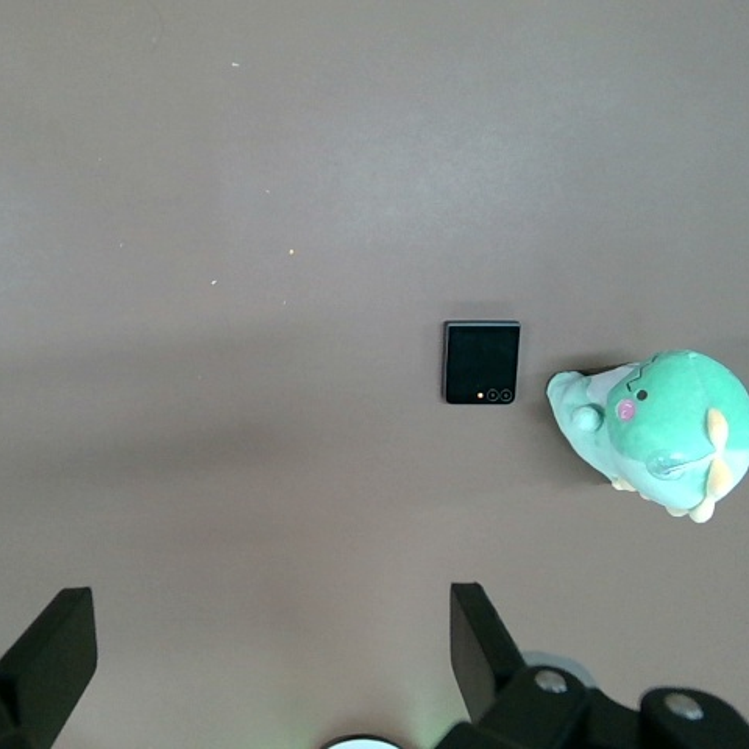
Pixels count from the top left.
From where the picture was taken, the black phone at pixel [481, 347] is about 59.6 cm away.
The breadth of the black phone at pixel [481, 347] is about 7.2 cm.
